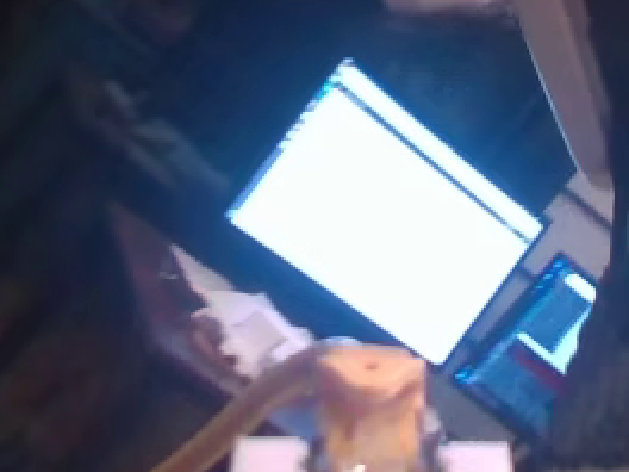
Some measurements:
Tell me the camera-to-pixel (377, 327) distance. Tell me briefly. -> Pixel (377, 327) sits about 237 centimeters away.
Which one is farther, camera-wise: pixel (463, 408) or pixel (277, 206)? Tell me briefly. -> Farther: pixel (463, 408)
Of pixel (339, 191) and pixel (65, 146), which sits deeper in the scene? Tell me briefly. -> It would be pixel (65, 146).
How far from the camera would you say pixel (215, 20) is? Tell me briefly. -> Somewhere near 317 centimeters.
